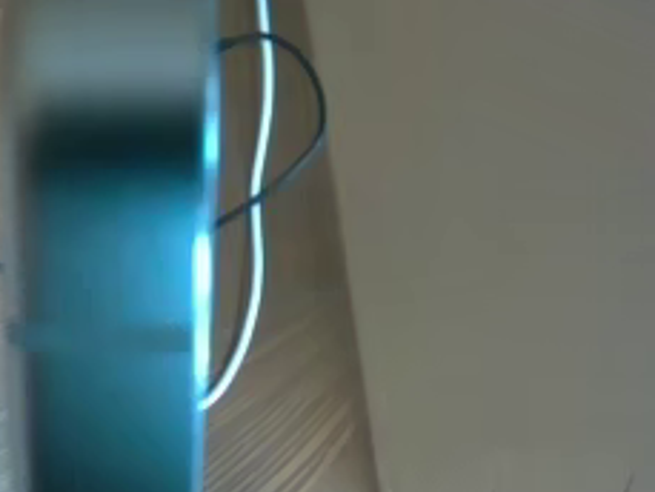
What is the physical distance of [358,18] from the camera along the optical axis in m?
0.910

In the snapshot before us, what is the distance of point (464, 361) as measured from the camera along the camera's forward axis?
3.057 ft

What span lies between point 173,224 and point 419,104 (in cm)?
86.9

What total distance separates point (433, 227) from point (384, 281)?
0.072m

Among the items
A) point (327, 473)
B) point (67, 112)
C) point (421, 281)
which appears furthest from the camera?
point (421, 281)

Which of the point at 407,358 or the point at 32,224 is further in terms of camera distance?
the point at 407,358

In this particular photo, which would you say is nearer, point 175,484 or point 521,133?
point 175,484

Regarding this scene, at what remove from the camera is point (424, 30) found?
2.925 feet

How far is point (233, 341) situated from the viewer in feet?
2.341

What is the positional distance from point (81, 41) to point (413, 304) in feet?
2.951

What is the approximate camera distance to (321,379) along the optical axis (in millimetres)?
874

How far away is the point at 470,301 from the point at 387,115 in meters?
0.191

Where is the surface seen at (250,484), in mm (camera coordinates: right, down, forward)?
(-60, 186, 718)

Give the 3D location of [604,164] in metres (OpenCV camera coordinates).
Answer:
(0.226, -0.066, 0.860)

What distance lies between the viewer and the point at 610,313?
0.878 m

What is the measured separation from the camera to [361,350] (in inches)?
38.03

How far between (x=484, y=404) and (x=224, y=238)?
1.151 feet

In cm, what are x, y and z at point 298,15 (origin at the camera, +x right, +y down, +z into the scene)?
(-3.1, -21.7, 91.2)

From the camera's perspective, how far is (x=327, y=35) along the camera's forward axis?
0.922m

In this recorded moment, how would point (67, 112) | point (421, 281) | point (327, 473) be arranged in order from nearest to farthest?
point (67, 112), point (327, 473), point (421, 281)

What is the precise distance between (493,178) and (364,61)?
0.161 m

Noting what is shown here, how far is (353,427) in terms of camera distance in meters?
0.932
